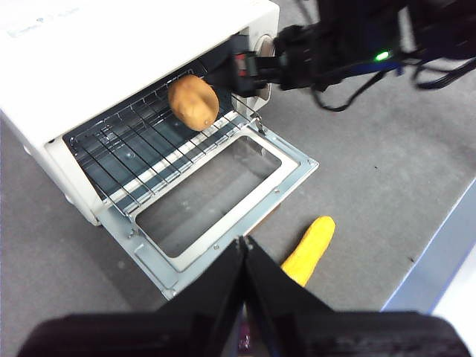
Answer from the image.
What does the tan-brown potato measure across?
=> approx. 8.1 cm
What's the z-distance of the tan-brown potato from the camera?
=> approx. 47.6 cm
